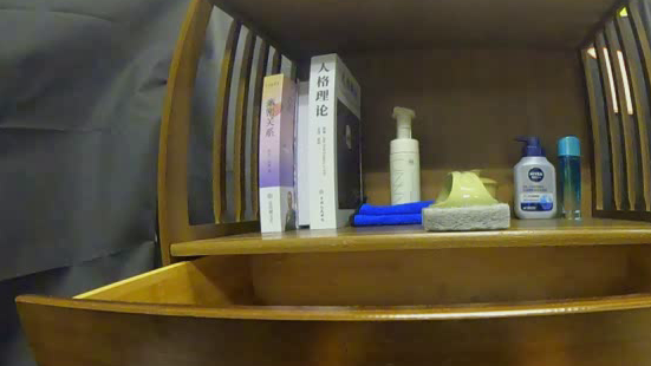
Question: Let me know the depth of point 136,320. (Unit: inches) Number only.
Answer: 6.2

Question: Let me know the depth of the drawer @ 434,364. (Unit: inches) Number only.
Answer: 4.6

Question: Let me know the depth of point 236,278. (Unit: inches) Number only.
Answer: 17.1

Question: Let me know the depth of point 385,322. (Unit: inches) Number only.
Answer: 4.8

